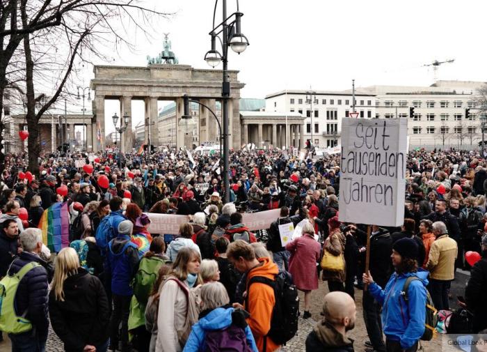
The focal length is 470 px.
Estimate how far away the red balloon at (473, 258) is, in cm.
663.7
